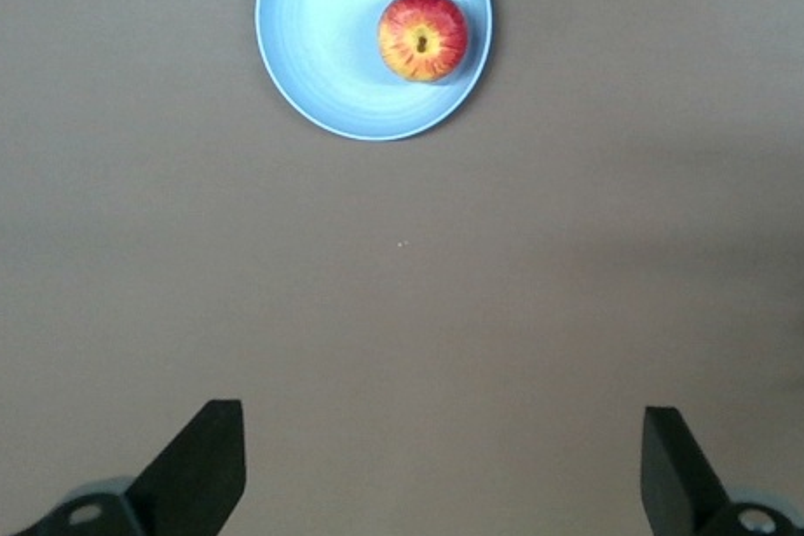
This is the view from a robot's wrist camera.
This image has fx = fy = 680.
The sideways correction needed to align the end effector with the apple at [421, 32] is 4 centimeters to the left.
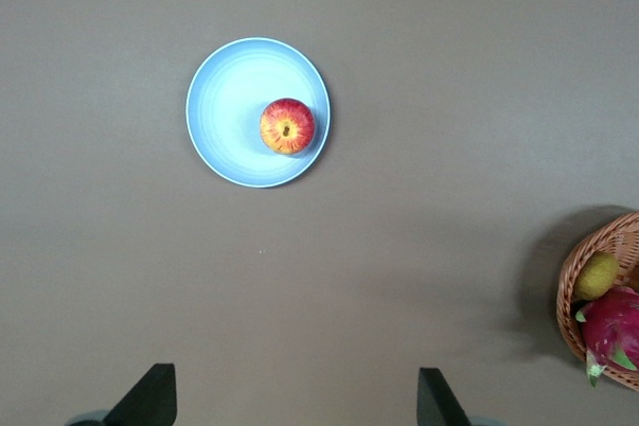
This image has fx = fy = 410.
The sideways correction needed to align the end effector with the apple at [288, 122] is 3 centimeters to the left.
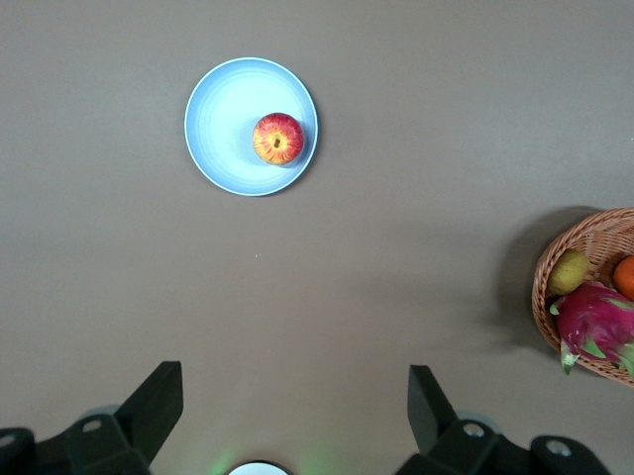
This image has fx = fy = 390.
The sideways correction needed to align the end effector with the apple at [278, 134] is 5 centimeters to the left.
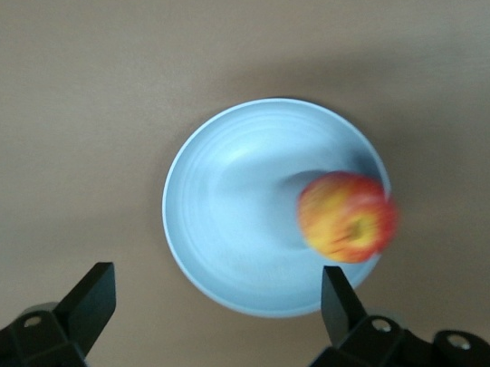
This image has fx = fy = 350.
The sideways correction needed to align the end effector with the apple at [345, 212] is 9 centimeters to the right.
